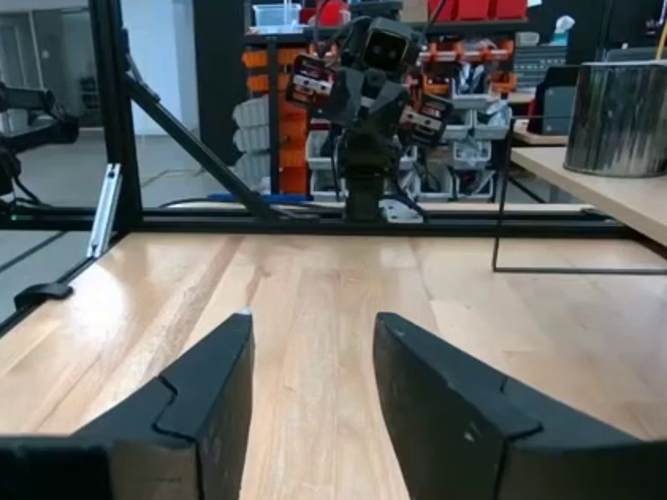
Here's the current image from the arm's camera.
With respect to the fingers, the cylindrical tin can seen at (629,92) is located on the right.
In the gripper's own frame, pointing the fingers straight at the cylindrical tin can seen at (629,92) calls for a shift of 27 centimetres to the right and 3 centimetres up.
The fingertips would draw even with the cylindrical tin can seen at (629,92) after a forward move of 32 centimetres.
